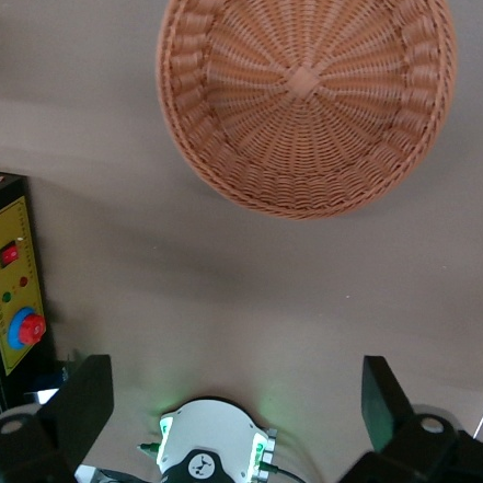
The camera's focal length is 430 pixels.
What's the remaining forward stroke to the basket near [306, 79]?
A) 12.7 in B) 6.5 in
A
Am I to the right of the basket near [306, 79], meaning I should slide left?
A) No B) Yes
A
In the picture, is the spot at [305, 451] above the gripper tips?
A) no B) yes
A
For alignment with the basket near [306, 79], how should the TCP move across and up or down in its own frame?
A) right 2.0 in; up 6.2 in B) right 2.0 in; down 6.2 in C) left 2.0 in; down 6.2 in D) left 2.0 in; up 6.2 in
A
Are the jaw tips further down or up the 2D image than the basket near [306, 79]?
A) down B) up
A
